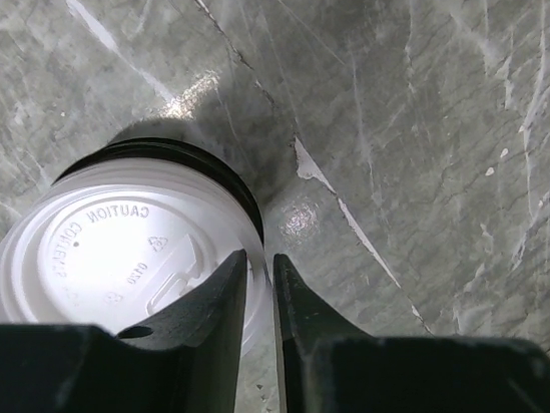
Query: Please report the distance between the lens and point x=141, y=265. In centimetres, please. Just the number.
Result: 14.9
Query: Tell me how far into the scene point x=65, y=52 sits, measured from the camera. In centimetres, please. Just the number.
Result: 16.1
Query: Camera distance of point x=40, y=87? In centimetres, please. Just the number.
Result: 16.5
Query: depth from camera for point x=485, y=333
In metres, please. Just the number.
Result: 0.228
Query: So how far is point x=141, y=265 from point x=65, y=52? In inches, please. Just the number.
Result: 3.7
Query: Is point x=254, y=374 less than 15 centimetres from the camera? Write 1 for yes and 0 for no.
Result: 0
